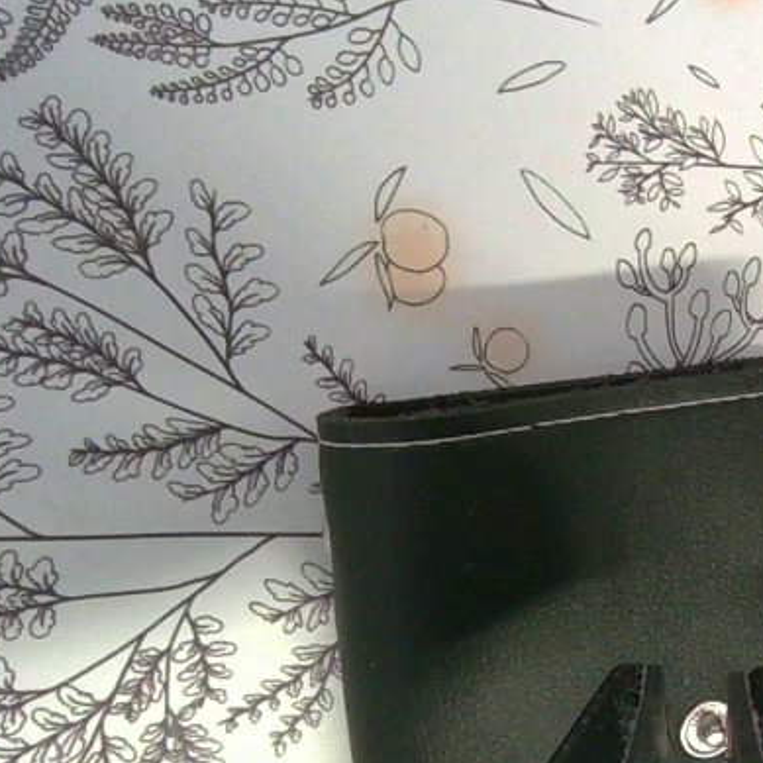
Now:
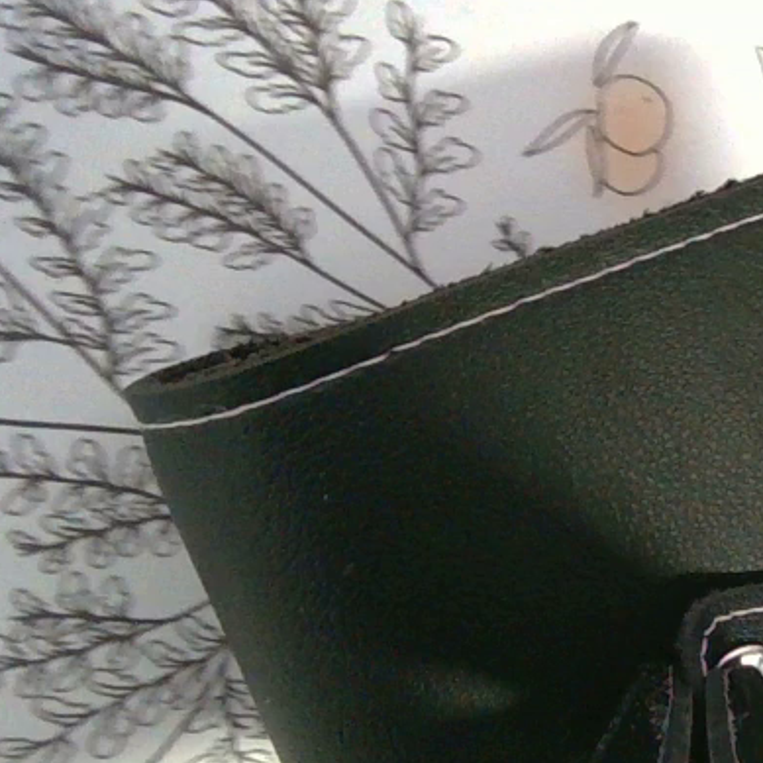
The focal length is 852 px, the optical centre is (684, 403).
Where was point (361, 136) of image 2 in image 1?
[178, 287]
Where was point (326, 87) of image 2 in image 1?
[144, 253]
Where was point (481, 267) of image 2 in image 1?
[292, 378]
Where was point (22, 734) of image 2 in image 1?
out of view
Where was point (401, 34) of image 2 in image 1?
[203, 204]
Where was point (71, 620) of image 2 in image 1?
out of view
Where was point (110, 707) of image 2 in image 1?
out of view
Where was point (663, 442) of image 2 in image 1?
moved
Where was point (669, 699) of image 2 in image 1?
on the gripper
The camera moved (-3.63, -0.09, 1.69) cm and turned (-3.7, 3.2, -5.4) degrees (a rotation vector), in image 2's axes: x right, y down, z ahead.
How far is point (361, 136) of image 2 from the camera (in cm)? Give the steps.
Match in image 1: (178, 287)
Lens distortion: small
Without the rotation = (178, 287) rotated by (3.7, -3.2, 5.4) degrees = (121, 173)
Parallax in x = 121 - 361 = -240 px
Pixels from centre = 121 - 684 = -563 px
Depth = (focal length × move right - pixels from centre × move ahead) / parallax = (852 × (-3.63) - (-563) × 1.69) / (-240) = (-3092.76 - (-951.47)) / (-240) = -2141.29 / (-240) = 8.9 cm
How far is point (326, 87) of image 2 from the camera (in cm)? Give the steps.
Match in image 1: (144, 253)
Lens distortion: small
Without the rotation = (144, 253) rotated by (3.7, -3.2, 5.4) degrees = (86, 133)
Parallax in x = 86 - 326 = -240 px
Pixels from centre = 86 - 684 = -598 px
Depth = (focal length × move right - pixels from centre × move ahead) / parallax = (852 × (-3.63) - (-598) × 1.69) / (-240) = (-3092.76 - (-1010.62)) / (-240) = -2082.14 / (-240) = 8.7 cm
